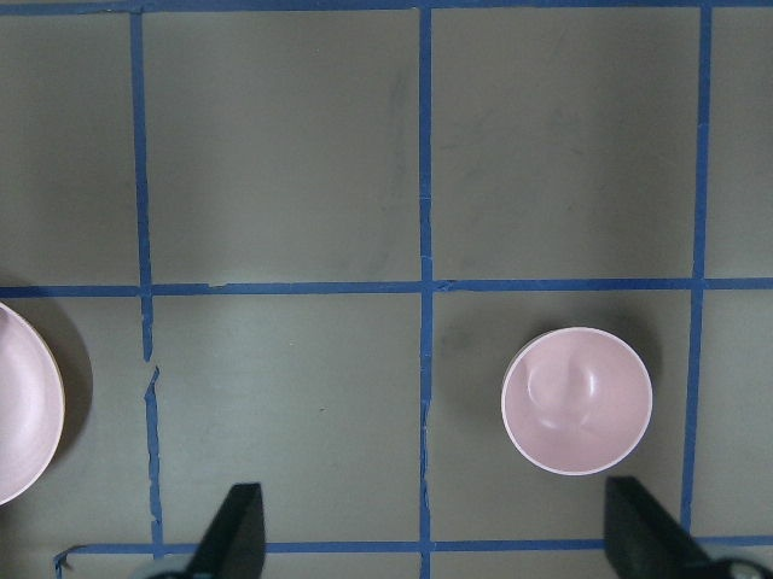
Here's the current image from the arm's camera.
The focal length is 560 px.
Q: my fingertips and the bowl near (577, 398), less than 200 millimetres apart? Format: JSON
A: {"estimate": false}
